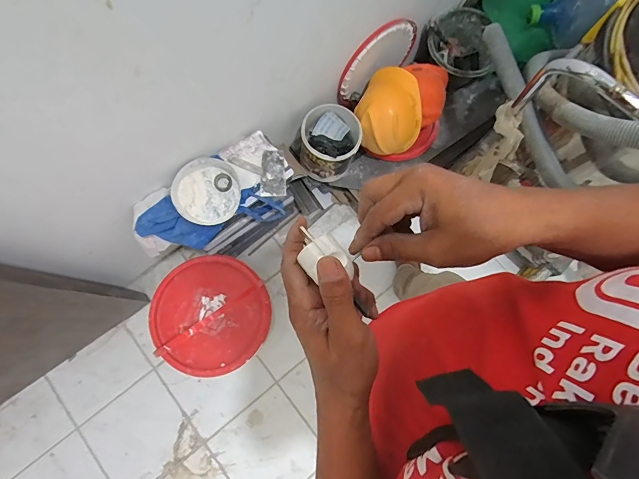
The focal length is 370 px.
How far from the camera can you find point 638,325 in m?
0.196

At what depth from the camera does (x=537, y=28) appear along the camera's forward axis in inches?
46.52

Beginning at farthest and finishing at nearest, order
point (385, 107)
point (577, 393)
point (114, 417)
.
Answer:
point (114, 417) → point (385, 107) → point (577, 393)

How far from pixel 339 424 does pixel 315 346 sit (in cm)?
6.7

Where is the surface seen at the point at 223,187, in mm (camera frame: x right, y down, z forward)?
(-267, -144, 1019)

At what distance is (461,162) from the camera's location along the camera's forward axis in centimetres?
130.5

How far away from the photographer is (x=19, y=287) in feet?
2.403

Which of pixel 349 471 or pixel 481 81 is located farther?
pixel 481 81

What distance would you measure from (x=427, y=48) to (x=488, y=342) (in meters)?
1.270

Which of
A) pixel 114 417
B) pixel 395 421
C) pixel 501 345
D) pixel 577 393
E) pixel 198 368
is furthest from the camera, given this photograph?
pixel 114 417

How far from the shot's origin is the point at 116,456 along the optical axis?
1226 millimetres

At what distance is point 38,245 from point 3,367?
1.547ft

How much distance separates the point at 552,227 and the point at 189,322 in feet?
2.956

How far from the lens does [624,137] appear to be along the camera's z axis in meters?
0.699

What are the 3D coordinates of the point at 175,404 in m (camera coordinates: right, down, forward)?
(-0.502, 0.576, 1.283)

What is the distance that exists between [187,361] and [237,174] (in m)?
0.518

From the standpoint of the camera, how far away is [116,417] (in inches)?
49.63

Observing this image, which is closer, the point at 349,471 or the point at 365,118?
the point at 349,471

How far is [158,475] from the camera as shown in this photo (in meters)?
1.219

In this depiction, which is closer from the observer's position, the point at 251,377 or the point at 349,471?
the point at 349,471

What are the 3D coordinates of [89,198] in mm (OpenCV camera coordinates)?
(-578, -104, 925)

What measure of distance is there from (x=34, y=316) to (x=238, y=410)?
681 millimetres

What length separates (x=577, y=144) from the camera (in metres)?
0.950
